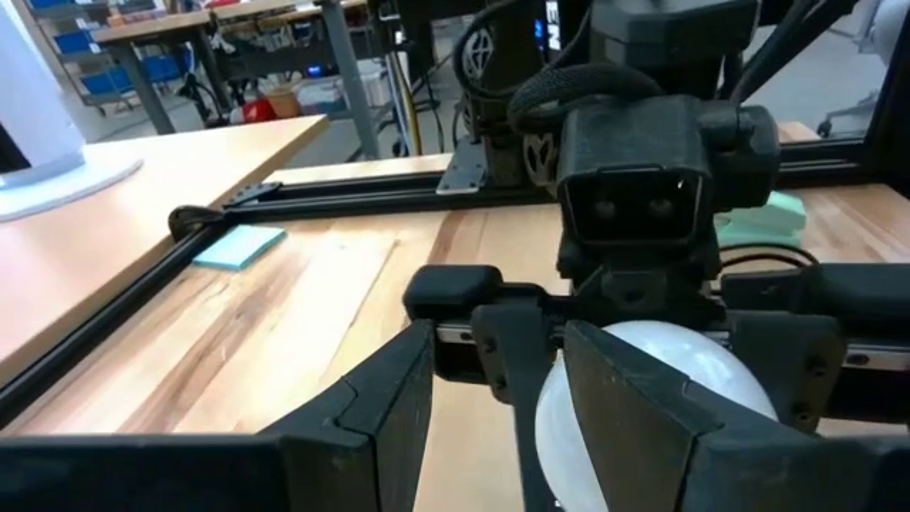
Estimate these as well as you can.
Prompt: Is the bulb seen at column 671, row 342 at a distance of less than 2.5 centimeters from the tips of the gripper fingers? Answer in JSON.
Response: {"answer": false}

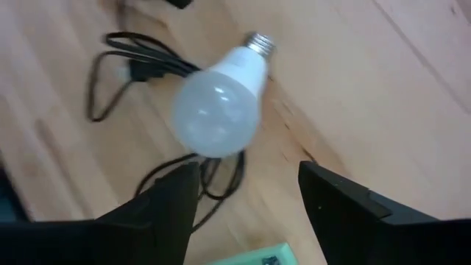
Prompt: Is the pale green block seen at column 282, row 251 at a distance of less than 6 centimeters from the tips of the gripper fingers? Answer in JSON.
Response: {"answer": false}

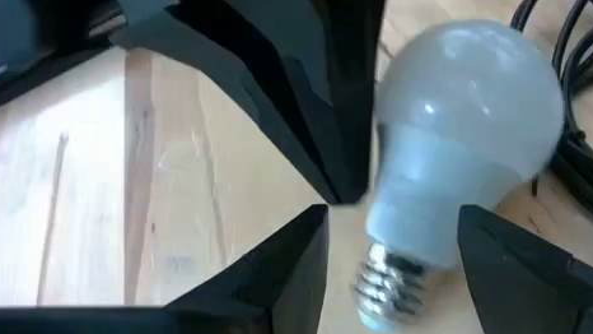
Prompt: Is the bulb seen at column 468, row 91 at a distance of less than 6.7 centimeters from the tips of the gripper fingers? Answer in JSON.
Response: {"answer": true}

